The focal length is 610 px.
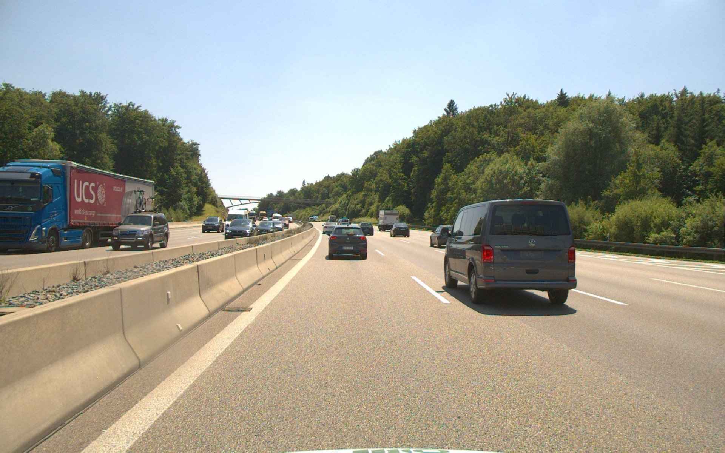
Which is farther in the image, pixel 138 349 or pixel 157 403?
pixel 138 349

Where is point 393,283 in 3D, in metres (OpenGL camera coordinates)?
(0.65, -1.51, -16.04)

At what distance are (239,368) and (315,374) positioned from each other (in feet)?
3.00

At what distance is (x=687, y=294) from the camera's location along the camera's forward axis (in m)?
13.8

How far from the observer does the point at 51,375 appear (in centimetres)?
461

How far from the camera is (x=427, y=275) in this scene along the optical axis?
18732 millimetres

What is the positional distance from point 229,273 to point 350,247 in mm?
12482

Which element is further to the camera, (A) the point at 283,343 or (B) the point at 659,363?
(A) the point at 283,343

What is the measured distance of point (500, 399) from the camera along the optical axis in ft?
17.8

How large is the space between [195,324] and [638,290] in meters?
10.7

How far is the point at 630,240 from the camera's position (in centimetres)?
5225

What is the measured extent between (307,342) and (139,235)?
26538mm

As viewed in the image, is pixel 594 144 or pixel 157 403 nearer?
pixel 157 403

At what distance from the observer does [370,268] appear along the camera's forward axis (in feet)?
69.5

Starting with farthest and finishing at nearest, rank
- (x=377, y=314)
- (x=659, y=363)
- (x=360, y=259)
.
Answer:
1. (x=360, y=259)
2. (x=377, y=314)
3. (x=659, y=363)

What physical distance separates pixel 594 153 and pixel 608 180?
3.49m

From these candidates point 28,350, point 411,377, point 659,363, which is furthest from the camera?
point 659,363

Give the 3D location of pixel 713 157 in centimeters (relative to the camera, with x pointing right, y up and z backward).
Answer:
(4168, 745, -7357)

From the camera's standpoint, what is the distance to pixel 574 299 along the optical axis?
11.2m

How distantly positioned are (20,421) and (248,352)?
132 inches

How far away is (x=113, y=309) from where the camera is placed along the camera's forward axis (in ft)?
19.7

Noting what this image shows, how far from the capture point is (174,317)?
798 cm

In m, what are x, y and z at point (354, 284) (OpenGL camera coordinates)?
(-0.37, -1.51, -15.74)
